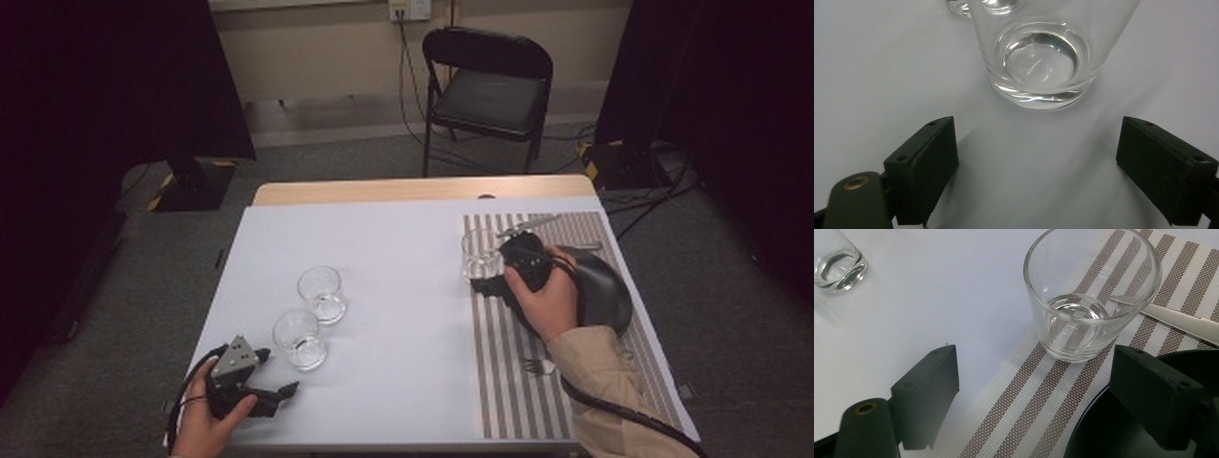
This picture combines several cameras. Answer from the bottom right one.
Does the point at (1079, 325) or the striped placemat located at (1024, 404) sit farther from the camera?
the striped placemat located at (1024, 404)
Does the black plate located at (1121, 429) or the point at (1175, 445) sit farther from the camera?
the black plate located at (1121, 429)
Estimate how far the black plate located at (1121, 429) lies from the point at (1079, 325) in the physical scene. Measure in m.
0.094 m
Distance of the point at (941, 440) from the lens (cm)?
17.2 cm
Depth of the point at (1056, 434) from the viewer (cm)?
16.2 cm
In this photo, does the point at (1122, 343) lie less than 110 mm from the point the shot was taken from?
no
